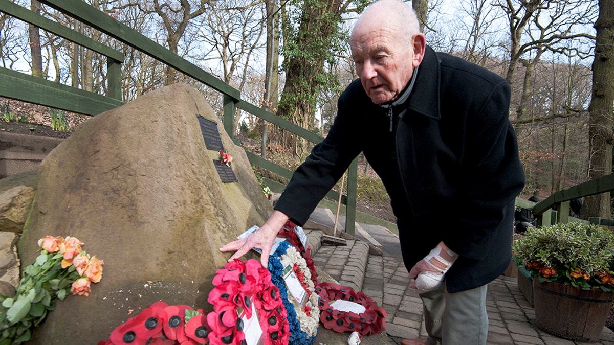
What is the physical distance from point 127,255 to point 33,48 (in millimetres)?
14305

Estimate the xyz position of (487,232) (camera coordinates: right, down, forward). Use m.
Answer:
(0.72, 0.24, 1.51)

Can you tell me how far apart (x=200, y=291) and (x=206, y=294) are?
0.10 ft

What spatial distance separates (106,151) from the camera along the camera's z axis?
1.87m

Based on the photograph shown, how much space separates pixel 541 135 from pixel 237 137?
44.1ft

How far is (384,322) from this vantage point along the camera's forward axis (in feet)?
7.54

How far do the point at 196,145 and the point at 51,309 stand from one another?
1.03m

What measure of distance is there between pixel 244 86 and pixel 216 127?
21947 mm

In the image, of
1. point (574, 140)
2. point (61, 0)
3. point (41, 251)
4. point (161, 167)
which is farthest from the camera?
point (574, 140)

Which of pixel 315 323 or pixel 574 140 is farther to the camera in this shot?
pixel 574 140

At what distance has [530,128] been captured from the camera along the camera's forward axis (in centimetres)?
1256

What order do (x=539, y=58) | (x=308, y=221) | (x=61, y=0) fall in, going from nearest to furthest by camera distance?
1. (x=61, y=0)
2. (x=308, y=221)
3. (x=539, y=58)

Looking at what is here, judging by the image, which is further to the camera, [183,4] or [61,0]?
[183,4]

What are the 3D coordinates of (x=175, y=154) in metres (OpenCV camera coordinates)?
(-0.68, -0.10, 1.98)

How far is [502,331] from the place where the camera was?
10.2ft

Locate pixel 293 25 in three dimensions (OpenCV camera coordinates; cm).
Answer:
(-36, -406, 1056)

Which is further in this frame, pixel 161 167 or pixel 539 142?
pixel 539 142

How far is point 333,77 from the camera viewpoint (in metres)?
10.8

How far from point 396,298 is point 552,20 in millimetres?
12108

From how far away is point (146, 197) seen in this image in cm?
180

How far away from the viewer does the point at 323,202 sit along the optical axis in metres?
6.06

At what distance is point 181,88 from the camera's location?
7.72 feet

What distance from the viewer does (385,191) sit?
11648 mm
